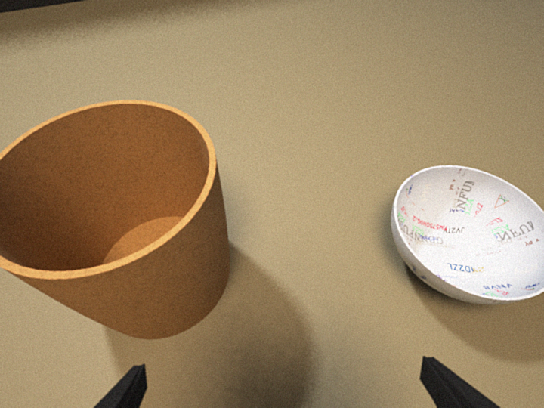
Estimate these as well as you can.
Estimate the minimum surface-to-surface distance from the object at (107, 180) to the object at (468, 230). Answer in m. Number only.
0.13
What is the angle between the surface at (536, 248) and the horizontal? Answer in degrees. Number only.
69
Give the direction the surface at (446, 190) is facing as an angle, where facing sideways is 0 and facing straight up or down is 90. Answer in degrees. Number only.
30
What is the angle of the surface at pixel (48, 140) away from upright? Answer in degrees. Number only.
0
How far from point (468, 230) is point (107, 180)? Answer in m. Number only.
0.33
